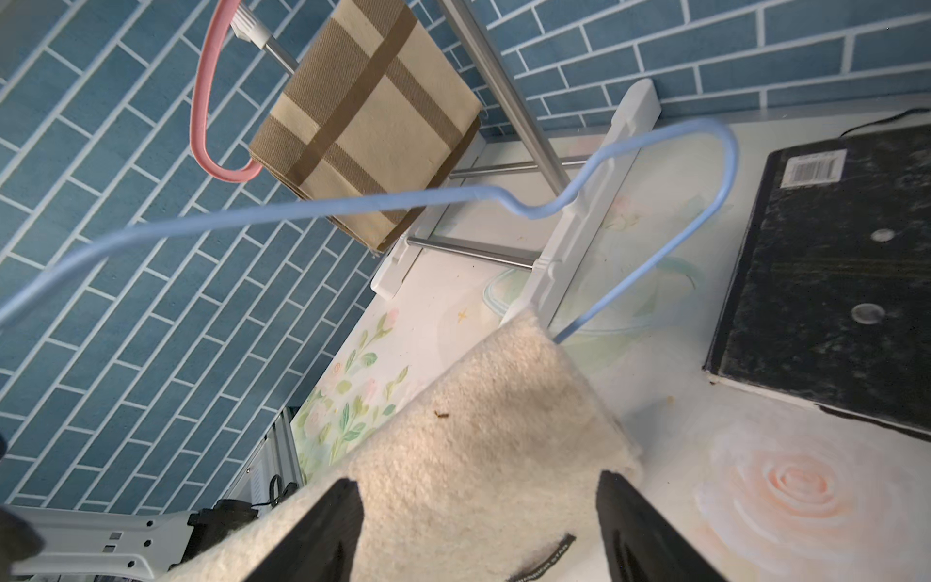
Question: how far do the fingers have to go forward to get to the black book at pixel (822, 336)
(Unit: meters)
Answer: 0.132 meters

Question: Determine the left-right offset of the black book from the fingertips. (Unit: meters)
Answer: right by 0.242 meters

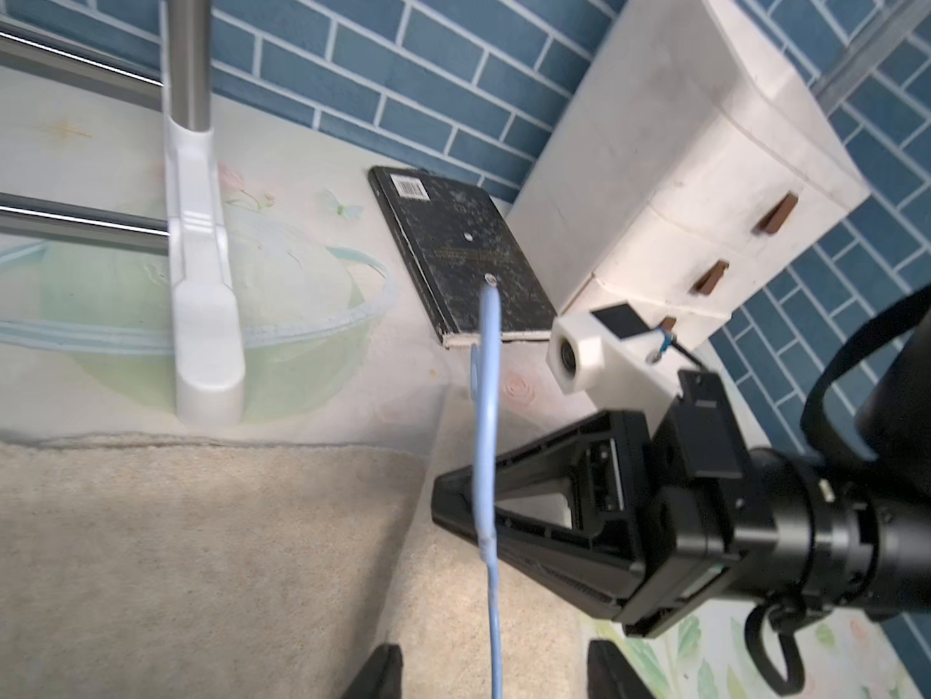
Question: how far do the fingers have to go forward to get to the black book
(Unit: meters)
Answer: 0.403 meters

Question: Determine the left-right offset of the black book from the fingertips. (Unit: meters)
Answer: left by 0.040 meters

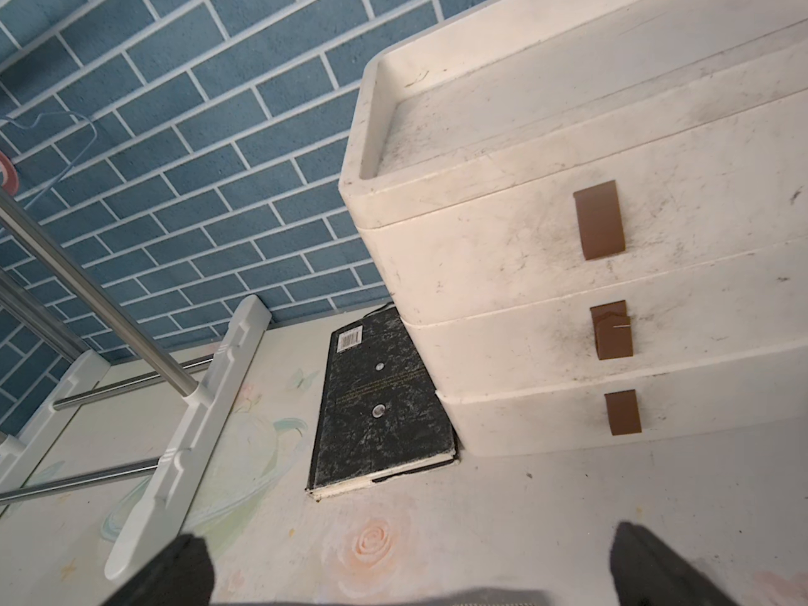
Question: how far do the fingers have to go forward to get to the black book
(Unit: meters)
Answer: 0.257 meters

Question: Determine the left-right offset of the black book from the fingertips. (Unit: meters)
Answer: left by 0.019 meters

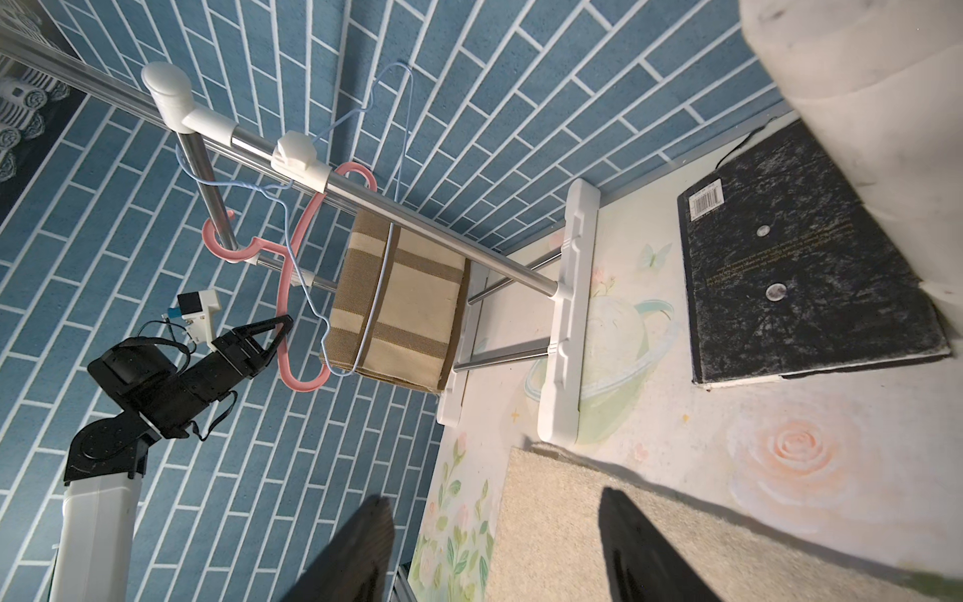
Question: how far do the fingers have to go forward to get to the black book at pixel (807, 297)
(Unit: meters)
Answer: 0.181 meters

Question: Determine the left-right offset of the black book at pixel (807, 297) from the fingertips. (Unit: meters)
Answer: right by 0.249 meters

